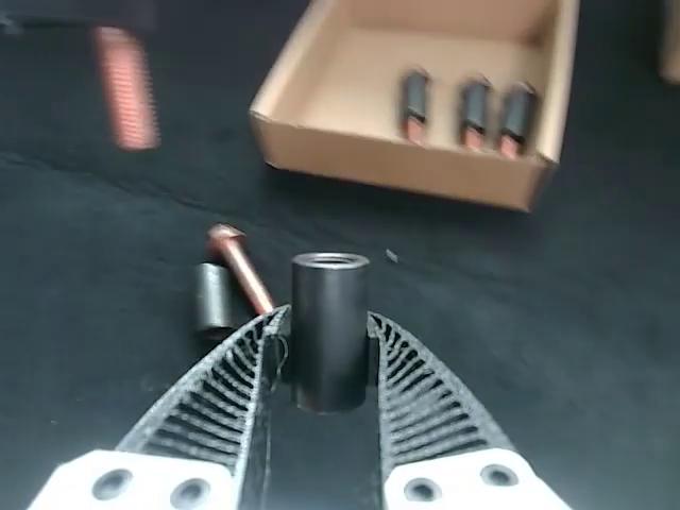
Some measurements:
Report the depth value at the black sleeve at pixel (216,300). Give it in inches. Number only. 9.2
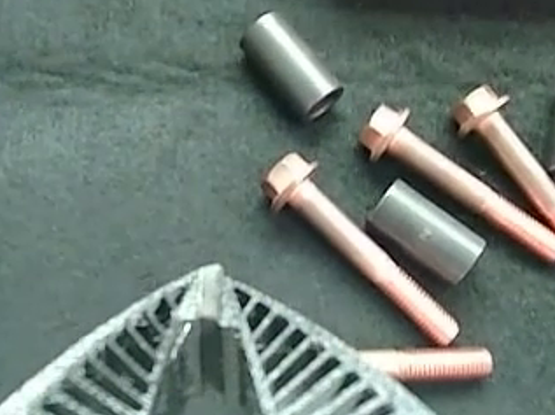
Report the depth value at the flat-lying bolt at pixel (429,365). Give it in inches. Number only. 9.1
